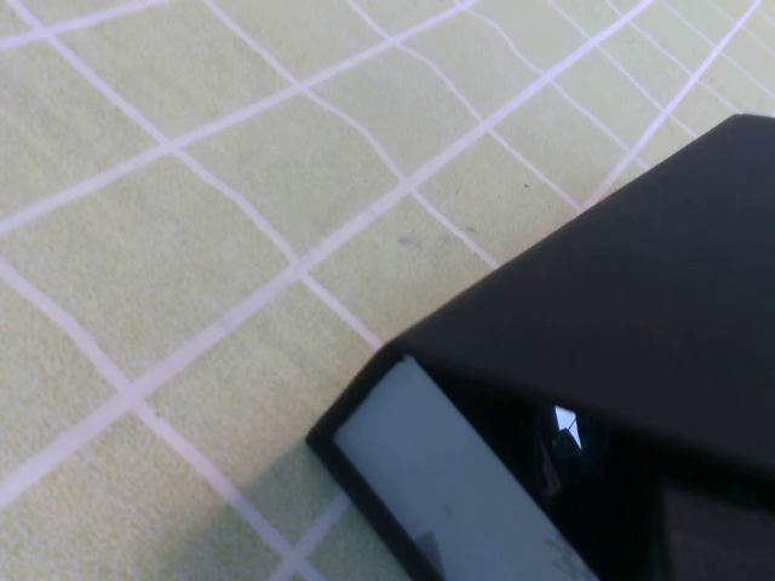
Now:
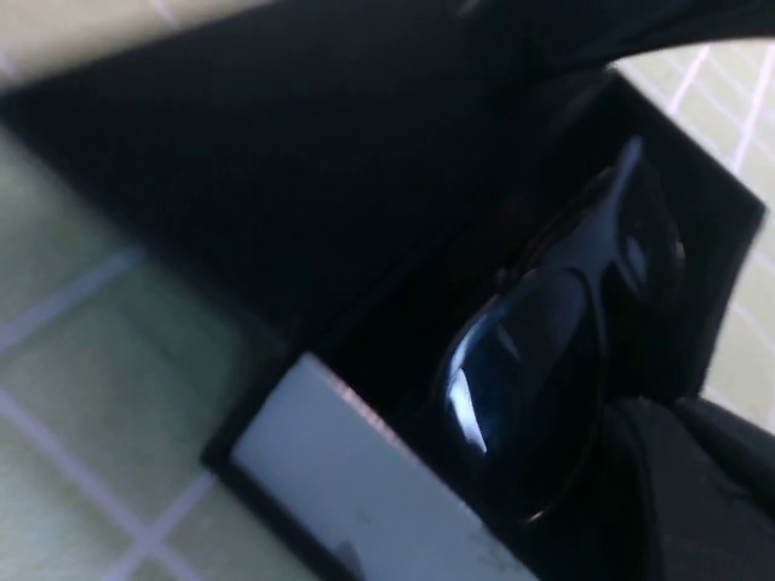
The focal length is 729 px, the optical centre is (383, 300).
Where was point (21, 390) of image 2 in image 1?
[178, 419]
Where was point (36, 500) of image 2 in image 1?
[196, 520]
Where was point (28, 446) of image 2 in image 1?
[187, 470]
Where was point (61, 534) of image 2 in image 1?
[218, 552]
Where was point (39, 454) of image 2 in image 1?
[196, 478]
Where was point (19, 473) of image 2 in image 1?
[181, 496]
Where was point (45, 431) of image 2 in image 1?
[200, 456]
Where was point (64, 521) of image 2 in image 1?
[221, 540]
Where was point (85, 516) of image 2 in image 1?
[238, 535]
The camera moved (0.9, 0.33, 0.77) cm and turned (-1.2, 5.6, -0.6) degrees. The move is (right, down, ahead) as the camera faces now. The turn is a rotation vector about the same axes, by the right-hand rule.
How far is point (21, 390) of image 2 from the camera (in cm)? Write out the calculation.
Same point in image 1: (178, 419)
Lens distortion: small
Corrected for the turn = (178, 419) rotated by (1.2, -5.6, 0.6) degrees = (98, 404)
Disparity in x = 98 - 21 = 77 px
Pixels from centre = 98 - 383 = -285 px
Depth = (focal length * move right - pixels from centre * move ahead) / disparity = (729 * 0.9 - (-285) * 0.77) / 77 = (656.1 - (-219.45)) / 77 = 875.55 / 77 = 11.4 cm
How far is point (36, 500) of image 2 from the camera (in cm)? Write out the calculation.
Same point in image 1: (196, 520)
Lens distortion: small
Corrected for the turn = (196, 520) rotated by (1.2, -5.6, 0.6) degrees = (117, 508)
Disparity in x = 117 - 36 = 81 px
Pixels from centre = 117 - 383 = -266 px
Depth = (focal length * move right - pixels from centre * move ahead) / disparity = (729 * 0.9 - (-266) * 0.77) / 81 = (656.1 - (-204.82)) / 81 = 860.92 / 81 = 10.6 cm
